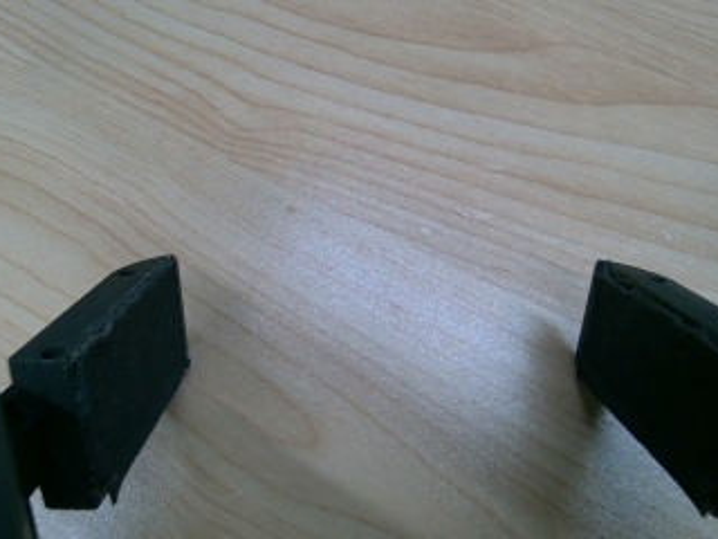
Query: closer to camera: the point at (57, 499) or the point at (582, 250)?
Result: point at (57, 499)
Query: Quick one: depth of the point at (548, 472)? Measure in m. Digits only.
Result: 0.093
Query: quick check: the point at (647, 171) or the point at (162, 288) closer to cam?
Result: point at (162, 288)
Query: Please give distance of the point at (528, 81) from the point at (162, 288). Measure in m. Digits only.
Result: 0.115
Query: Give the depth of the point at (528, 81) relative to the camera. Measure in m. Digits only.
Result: 0.139
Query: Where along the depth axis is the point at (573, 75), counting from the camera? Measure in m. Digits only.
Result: 0.141
